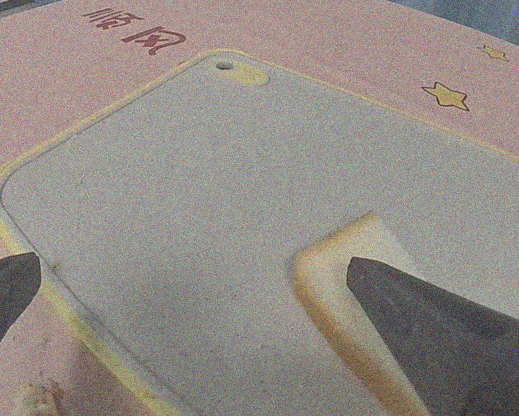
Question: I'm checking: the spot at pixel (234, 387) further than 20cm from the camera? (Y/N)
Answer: N

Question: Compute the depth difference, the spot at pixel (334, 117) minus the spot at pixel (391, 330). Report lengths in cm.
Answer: 9.5cm

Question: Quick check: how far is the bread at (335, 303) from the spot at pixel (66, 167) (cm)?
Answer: 12.9cm

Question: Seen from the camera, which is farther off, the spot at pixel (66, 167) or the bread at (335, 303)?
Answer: The spot at pixel (66, 167)

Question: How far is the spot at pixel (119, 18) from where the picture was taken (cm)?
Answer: 26.5cm

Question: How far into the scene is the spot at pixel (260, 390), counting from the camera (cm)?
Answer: 9.9cm

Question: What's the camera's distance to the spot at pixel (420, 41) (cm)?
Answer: 29.0cm

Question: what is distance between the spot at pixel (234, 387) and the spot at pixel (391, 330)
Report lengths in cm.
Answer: 4.7cm

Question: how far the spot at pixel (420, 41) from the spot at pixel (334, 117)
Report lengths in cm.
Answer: 19.2cm

